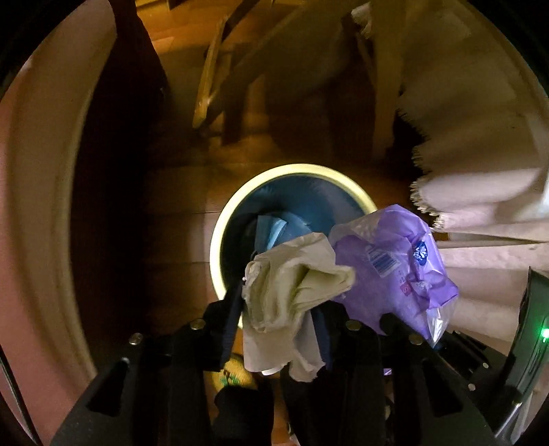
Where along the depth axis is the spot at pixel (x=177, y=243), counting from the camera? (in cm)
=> 46.4 cm
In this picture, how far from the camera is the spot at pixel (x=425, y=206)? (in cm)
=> 46.3 cm
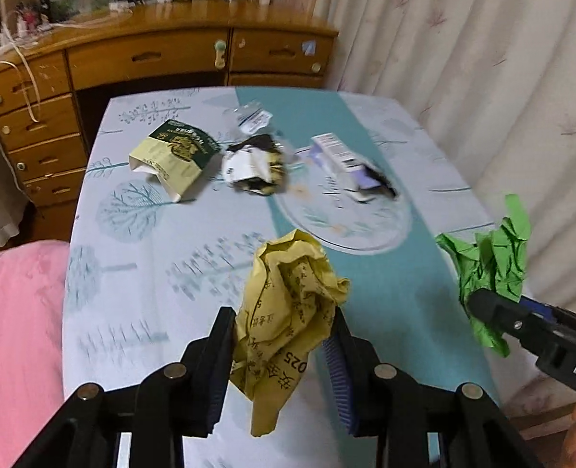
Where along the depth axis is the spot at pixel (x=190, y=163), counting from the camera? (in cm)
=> 33.1 cm
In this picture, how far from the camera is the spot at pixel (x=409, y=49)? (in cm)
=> 59.0 cm
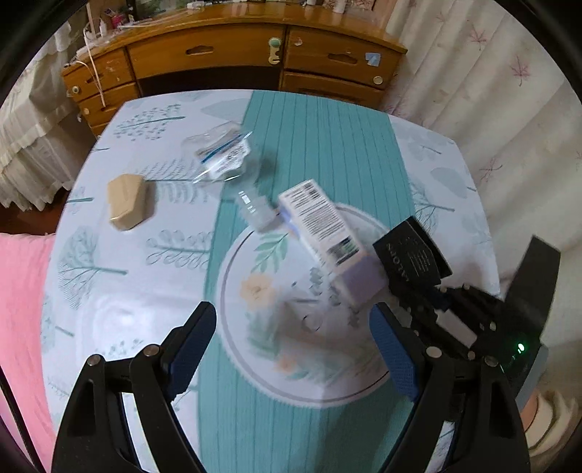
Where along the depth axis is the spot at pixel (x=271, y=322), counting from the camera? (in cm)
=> 18.7 cm
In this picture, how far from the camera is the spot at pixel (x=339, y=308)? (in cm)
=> 19.8 cm
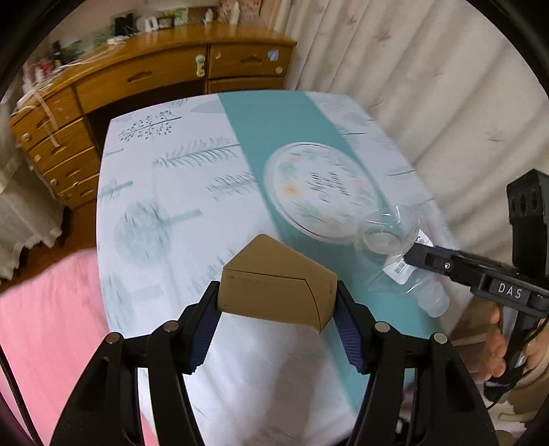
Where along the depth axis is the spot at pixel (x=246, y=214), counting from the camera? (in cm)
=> 28.0 cm
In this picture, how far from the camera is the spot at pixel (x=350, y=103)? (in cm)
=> 50.8 cm
